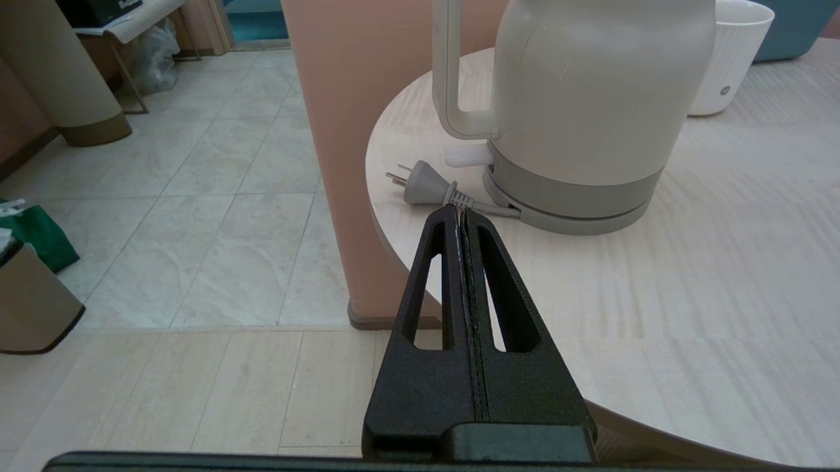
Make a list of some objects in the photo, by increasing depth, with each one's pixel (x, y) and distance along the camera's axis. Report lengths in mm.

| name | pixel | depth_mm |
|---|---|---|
| white electric kettle | [592, 99] | 264 |
| gray kettle base | [531, 216] | 334 |
| gray power plug | [424, 185] | 339 |
| white cup | [742, 27] | 401 |
| blue container | [797, 25] | 522 |
| beige column | [352, 58] | 674 |
| beige trash can | [37, 311] | 1127 |
| green bag | [33, 226] | 1264 |
| beige column | [38, 44] | 1523 |
| clear plastic bag | [151, 67] | 2099 |

